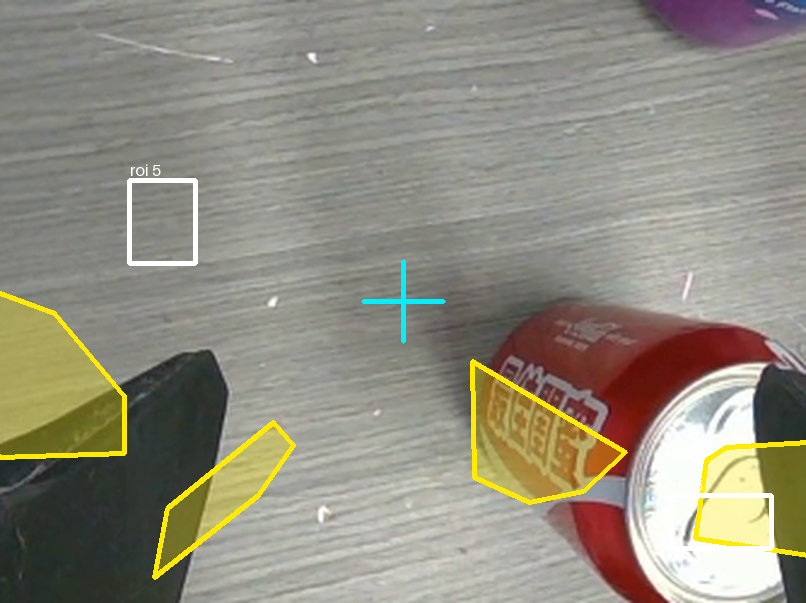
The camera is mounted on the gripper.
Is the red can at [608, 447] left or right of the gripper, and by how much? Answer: 1.0 inches right
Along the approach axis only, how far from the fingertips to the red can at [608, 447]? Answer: Around 0.4 inches
